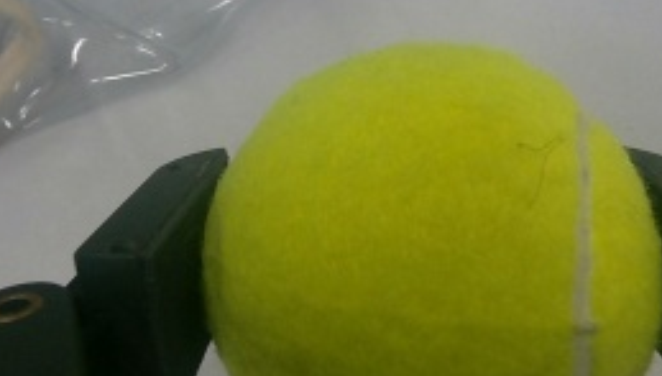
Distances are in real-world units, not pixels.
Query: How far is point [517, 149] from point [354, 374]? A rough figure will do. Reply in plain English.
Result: Measured point to point, point [517, 149] and point [354, 374] are 3 cm apart.
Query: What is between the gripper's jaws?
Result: A tennis ball is between the gripper's jaws.
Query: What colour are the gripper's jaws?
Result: The gripper's jaws are dark green.
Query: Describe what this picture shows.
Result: A close-up of a fuzzy yellow tennis ball between two dark gripper jaws, with a clear plastic bag on a pale surface behind it.
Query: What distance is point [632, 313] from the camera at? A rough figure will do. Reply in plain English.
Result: Point [632, 313] lies at roughly 7 cm from the camera.
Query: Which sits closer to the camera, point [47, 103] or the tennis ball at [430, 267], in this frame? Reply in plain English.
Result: Measured from the camera, the closer of point [47, 103] and the tennis ball at [430, 267] is the tennis ball at [430, 267].
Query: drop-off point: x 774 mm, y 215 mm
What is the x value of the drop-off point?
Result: 774 mm
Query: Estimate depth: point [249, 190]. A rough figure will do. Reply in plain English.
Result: The camera is separated from point [249, 190] by 8 cm.
